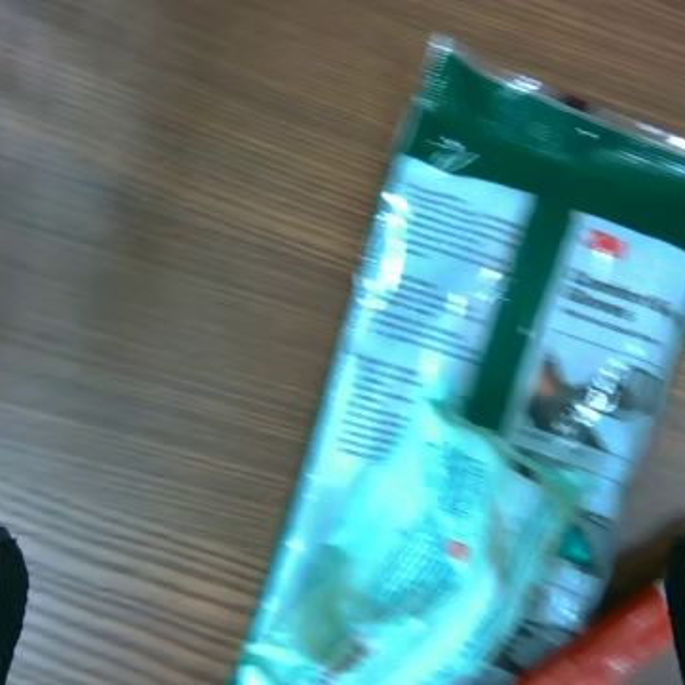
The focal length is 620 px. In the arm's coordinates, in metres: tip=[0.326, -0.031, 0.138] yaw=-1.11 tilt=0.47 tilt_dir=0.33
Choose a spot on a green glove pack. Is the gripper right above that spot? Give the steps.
Green glove pack: at (533, 278)
Going straight down, the gripper lands at: (322, 436)
Gap right in the image ~ 0.079 m
Gap up in the image ~ 0.060 m
Image right, in the arm's axes = (cos(yaw), sin(yaw)) = (cos(-1.11), sin(-1.11)) = (0.445, -0.896)
Image up, in the arm's axes = (-sin(yaw), cos(yaw)) = (0.896, 0.445)
Move = gap right * image right + gap up * image up = 0.079 * (0.445, -0.896) + 0.060 * (0.896, 0.445) = (0.089, -0.044) m
Goal = tip + move = (0.326, -0.031) + (0.089, -0.044) = (0.415, -0.075) m
Length of the move = sqrt(0.089**2 + (-0.044)**2) = 0.099 m
Lined up (within 0.02 m)? 0.099 >= 0.02, so no
